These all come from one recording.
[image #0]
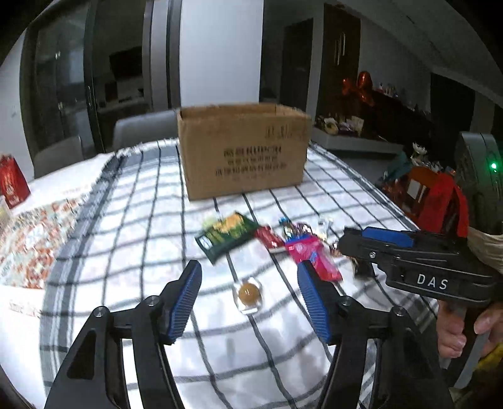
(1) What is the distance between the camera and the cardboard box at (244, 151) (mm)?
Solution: Depth: 313 mm.
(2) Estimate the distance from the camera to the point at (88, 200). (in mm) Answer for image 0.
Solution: That's 349 mm.
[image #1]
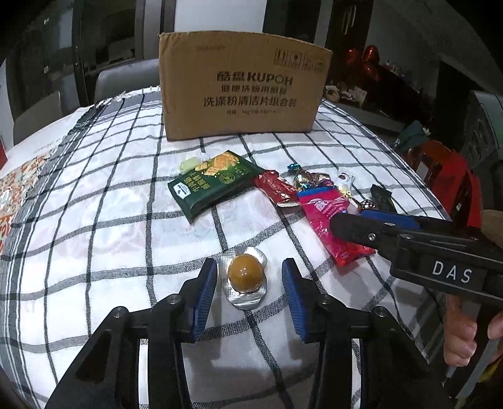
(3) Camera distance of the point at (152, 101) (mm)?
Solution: The point at (152, 101) sits about 375 mm away.
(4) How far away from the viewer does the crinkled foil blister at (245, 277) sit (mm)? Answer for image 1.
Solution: Around 118 mm.
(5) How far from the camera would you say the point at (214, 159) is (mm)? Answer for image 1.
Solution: 193 mm.
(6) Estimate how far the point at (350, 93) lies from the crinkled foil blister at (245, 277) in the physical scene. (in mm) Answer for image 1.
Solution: Just about 2883 mm.
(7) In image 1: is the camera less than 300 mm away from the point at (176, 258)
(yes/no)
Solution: Yes
